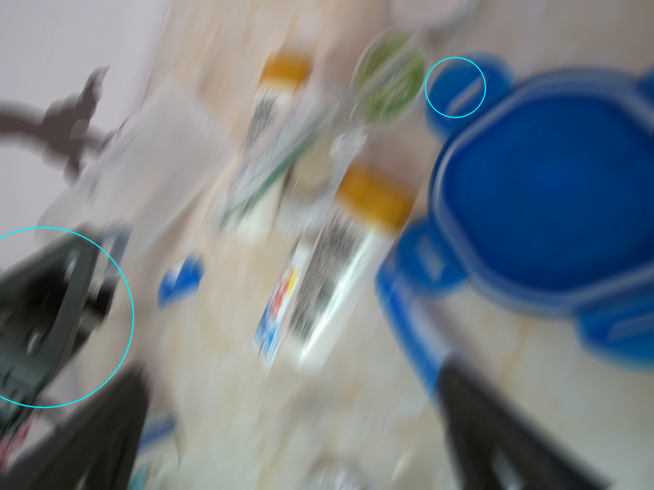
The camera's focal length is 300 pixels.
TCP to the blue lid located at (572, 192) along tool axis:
49 millimeters
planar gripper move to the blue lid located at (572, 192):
111 millimeters right; 39 millimeters up
